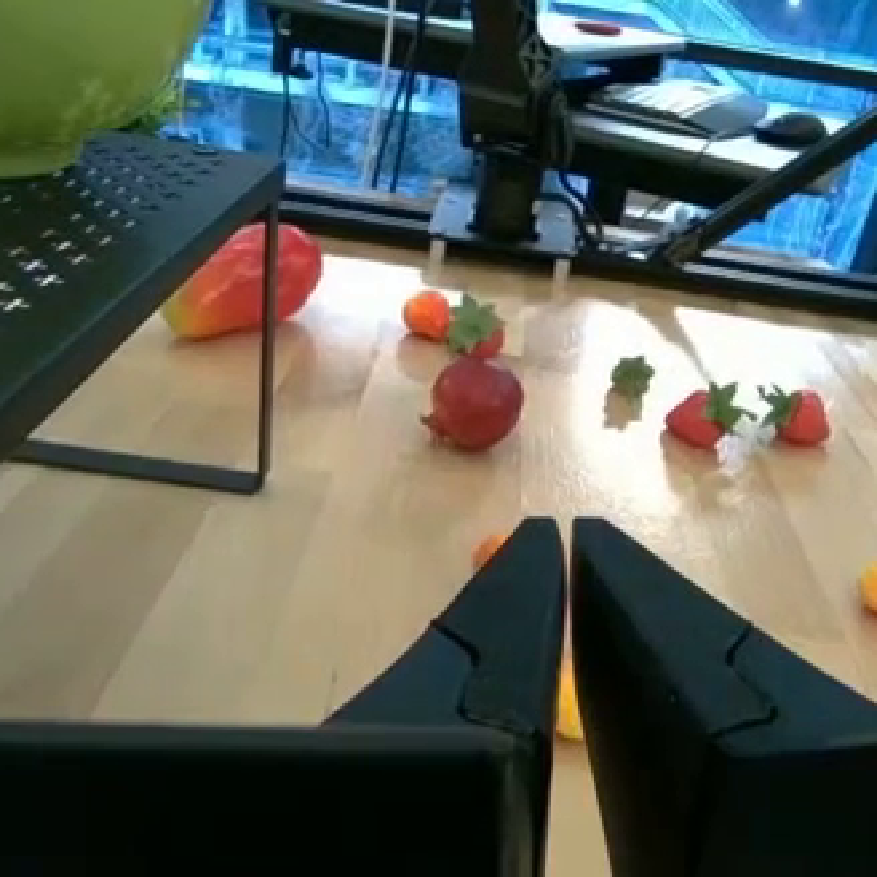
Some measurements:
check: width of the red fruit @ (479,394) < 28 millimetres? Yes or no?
No
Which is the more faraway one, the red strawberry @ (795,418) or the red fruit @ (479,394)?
It's the red strawberry.
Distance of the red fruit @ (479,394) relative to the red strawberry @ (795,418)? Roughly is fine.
Straight line: 202 millimetres.
